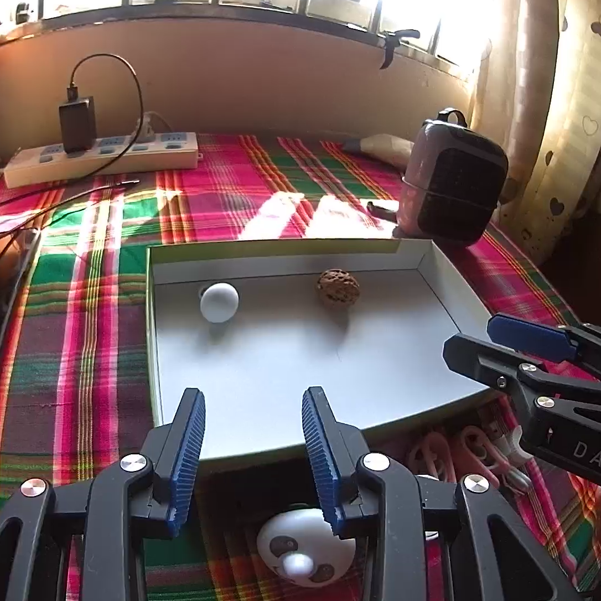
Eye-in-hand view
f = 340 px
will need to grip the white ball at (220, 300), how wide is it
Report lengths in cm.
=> About 2.4cm.
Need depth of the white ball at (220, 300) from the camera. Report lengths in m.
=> About 0.212m.
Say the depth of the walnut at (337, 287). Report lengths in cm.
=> About 23.0cm.
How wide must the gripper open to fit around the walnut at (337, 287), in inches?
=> About 1.2in.
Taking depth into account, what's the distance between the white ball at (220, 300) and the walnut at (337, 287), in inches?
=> About 3.2in.
